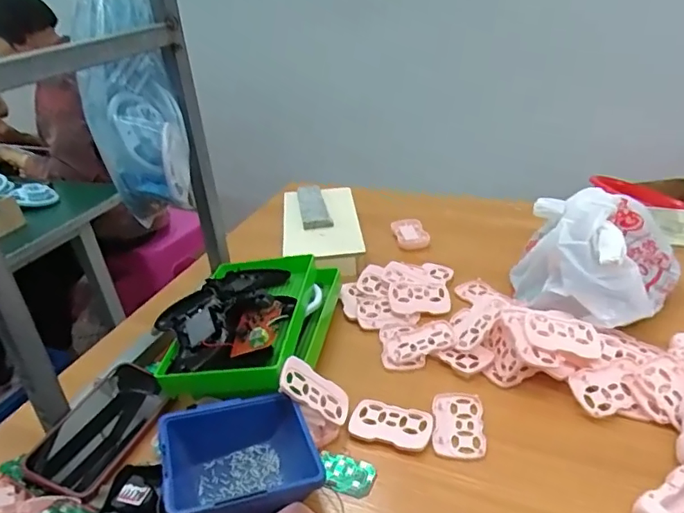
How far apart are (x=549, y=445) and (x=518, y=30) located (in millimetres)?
1201

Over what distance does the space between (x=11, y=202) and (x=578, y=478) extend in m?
1.160

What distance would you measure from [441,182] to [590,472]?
44.54 inches

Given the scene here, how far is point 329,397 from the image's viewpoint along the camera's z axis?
0.587 metres

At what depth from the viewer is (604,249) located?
620 mm

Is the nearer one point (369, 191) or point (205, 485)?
point (205, 485)

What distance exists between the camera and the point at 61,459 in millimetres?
866

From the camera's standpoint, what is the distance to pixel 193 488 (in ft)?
1.712

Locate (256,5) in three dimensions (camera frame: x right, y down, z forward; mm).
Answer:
(-156, -455, 963)

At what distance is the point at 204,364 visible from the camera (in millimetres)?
594

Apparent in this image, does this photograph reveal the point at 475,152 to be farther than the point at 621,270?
Yes

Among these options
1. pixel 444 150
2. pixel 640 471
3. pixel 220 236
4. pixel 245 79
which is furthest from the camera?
pixel 444 150

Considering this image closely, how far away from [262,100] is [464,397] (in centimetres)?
72.8

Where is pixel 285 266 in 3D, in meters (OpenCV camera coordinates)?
(-0.082, 0.015, 0.775)

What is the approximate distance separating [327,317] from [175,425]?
0.243 m

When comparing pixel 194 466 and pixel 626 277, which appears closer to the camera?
pixel 194 466

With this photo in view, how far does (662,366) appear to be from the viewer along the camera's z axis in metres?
0.589

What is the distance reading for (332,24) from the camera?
1132 millimetres

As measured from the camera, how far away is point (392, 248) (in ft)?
3.015

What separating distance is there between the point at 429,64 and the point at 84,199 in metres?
0.997

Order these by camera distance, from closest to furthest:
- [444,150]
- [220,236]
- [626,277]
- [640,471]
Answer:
[640,471]
[626,277]
[220,236]
[444,150]

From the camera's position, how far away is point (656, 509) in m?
0.461

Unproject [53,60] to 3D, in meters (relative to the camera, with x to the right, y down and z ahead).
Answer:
(-0.295, -0.200, 0.542)
